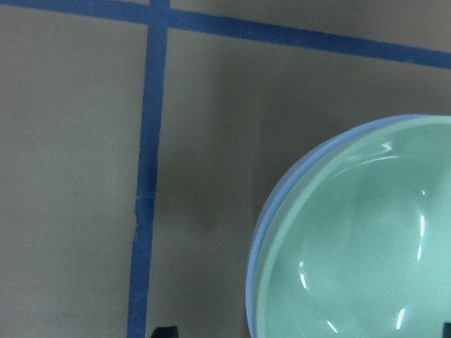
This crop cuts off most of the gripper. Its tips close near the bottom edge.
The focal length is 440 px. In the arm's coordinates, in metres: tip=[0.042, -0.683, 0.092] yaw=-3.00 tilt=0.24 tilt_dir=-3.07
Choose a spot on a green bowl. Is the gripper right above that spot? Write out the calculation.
Green bowl: pixel (423, 226)
Going straight down, the gripper lands at: (255, 256)
Error right in the picture: about 0.098 m
Error up in the picture: about 0.014 m
Picture right, in the arm's axes = (cos(yaw), sin(yaw)) = (cos(-3.00), sin(-3.00)) = (-0.990, -0.141)
Picture up, in the arm's axes = (-sin(yaw), cos(yaw)) = (0.141, -0.990)
Move = error right * picture right + error up * picture up = 0.098 * (-0.990, -0.141) + 0.014 * (0.141, -0.990) = (-0.095, -0.028) m
Goal = tip + move = (0.042, -0.683) + (-0.095, -0.028) = (-0.053, -0.711) m
Distance to move = sqrt((-0.095)^2 + (-0.028)^2) = 0.099 m
Lined up (within 0.02 m)? 0.099 >= 0.02, so no
